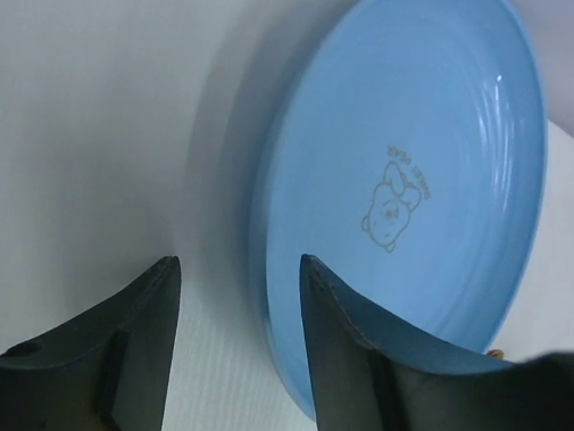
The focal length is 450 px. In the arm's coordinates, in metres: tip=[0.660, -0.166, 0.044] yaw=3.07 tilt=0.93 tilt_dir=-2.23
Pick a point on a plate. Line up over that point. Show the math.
Plate: pixel (410, 175)
Where the gripper would land: (215, 259)
Error right in the image ~ 0.104 m
Error up in the image ~ 0.026 m
Image right, in the arm's axes = (cos(yaw), sin(yaw)) = (cos(3.07), sin(3.07)) = (-0.997, 0.072)
Image up, in the arm's axes = (-sin(yaw), cos(yaw)) = (-0.072, -0.997)
Move = error right * image right + error up * image up = 0.104 * (-0.997, 0.072) + 0.026 * (-0.072, -0.997) = (-0.106, -0.018) m
New position = tip + move = (0.660, -0.166) + (-0.106, -0.018) = (0.554, -0.184) m
Distance to move = sqrt((-0.106)**2 + (-0.018)**2) = 0.108 m
Lined up before the move (within 0.02 m)? 0.108 >= 0.02, so no
